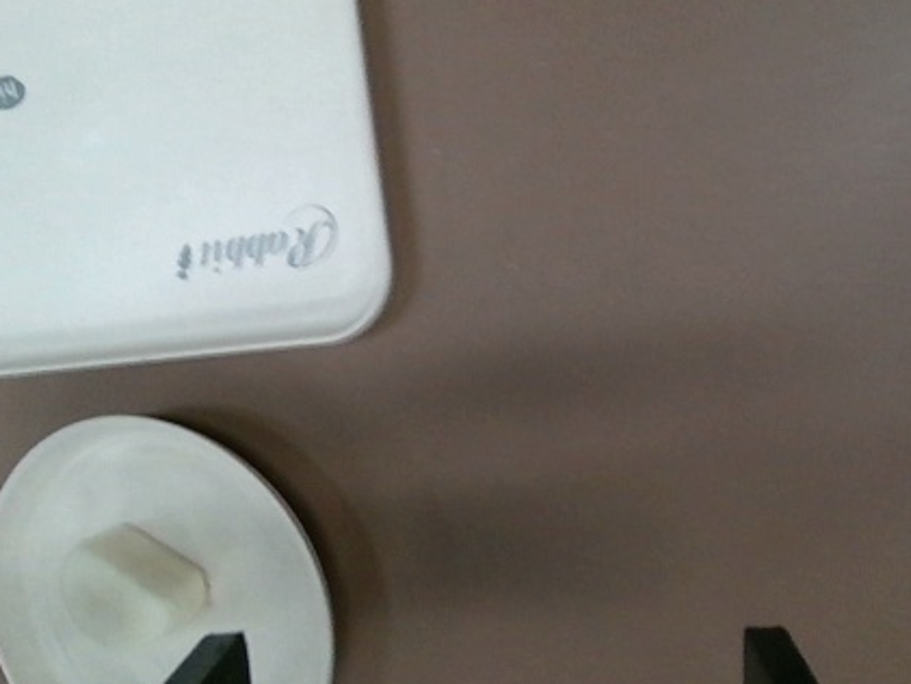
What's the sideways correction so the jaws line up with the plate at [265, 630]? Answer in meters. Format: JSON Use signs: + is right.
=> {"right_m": -0.123}
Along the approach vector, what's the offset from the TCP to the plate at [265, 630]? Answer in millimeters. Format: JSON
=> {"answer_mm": 220}
